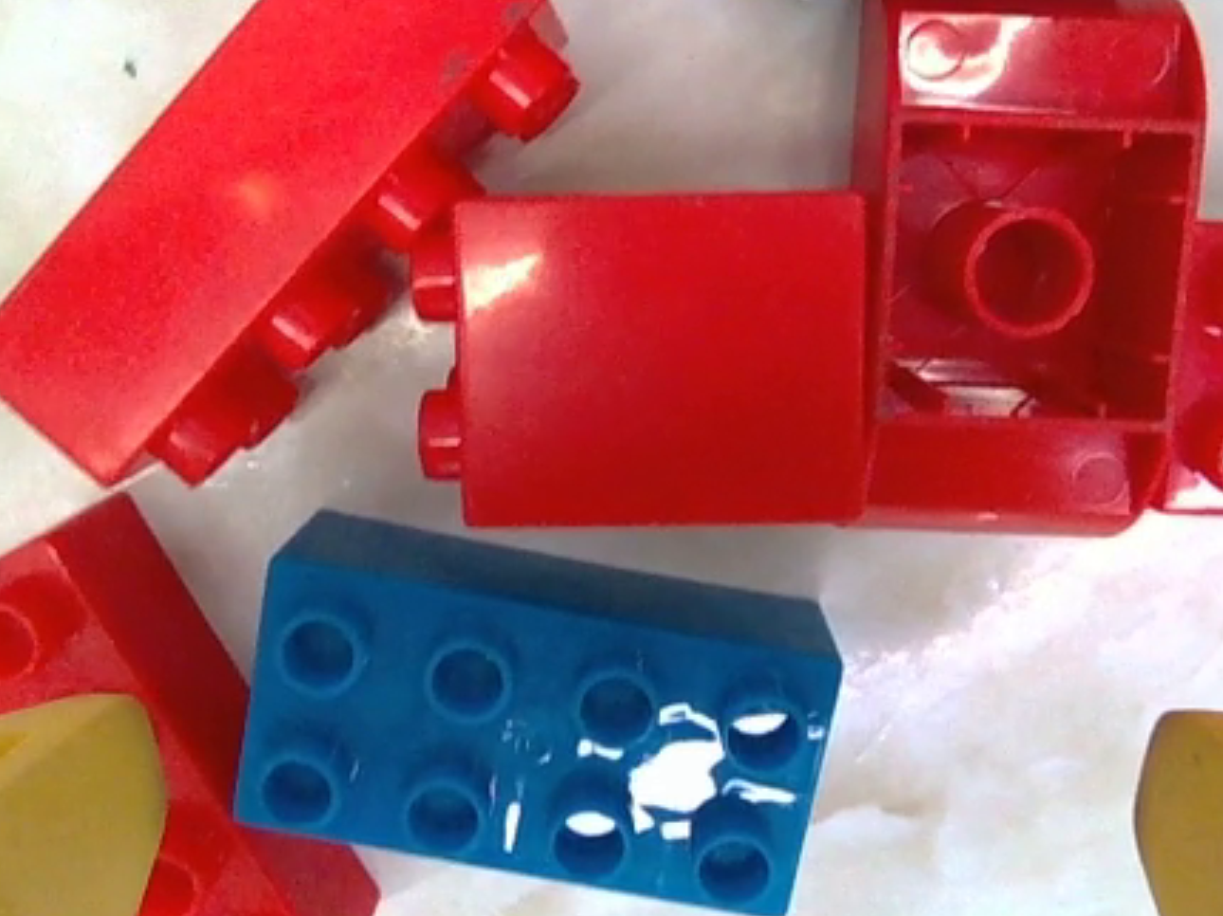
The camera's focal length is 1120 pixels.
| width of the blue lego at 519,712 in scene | 34 millimetres |
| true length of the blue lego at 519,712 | 61 millimetres |
